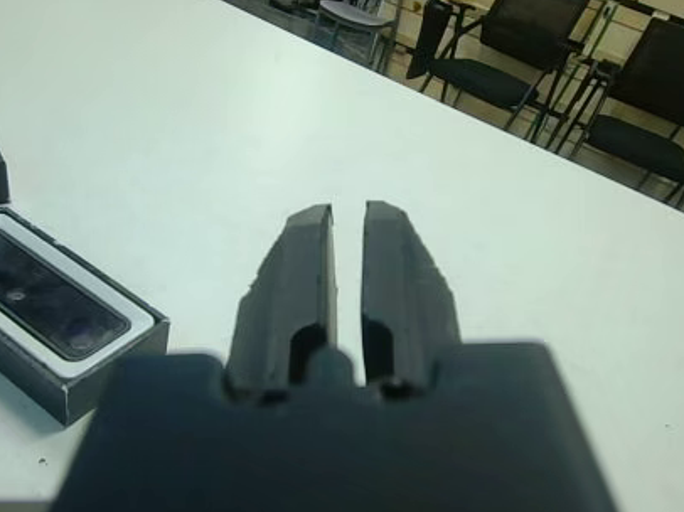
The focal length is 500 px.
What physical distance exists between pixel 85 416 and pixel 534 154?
550 mm

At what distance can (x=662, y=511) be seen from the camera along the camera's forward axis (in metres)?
0.232

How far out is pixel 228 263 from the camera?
0.930ft

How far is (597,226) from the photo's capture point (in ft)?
1.549

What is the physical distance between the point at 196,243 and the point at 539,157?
17.73 inches

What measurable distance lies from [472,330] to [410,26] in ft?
9.551

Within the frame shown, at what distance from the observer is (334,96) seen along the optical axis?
1.825 ft

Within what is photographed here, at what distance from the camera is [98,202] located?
0.294 m

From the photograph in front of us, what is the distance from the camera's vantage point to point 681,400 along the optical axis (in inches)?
11.84

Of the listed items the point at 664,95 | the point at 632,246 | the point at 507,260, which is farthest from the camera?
the point at 664,95

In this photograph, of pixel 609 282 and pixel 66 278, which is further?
pixel 609 282

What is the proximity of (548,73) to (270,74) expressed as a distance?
2.349 m

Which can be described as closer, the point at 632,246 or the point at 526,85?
the point at 632,246

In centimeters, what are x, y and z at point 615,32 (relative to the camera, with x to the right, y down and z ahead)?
(147.6, -120.4, 263.1)

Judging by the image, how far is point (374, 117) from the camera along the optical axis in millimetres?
541

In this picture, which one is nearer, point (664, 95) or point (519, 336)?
point (519, 336)

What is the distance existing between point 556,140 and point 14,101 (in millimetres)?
2739

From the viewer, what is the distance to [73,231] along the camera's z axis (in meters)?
0.269

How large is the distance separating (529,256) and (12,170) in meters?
0.358

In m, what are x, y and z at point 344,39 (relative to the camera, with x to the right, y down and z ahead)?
(0.016, -1.376, 3.121)

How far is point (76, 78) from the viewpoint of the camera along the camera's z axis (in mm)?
415

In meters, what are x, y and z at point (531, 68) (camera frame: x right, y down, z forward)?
(1.021, -1.012, 2.643)

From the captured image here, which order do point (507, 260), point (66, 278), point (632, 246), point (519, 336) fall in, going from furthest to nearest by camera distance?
point (632, 246), point (507, 260), point (519, 336), point (66, 278)
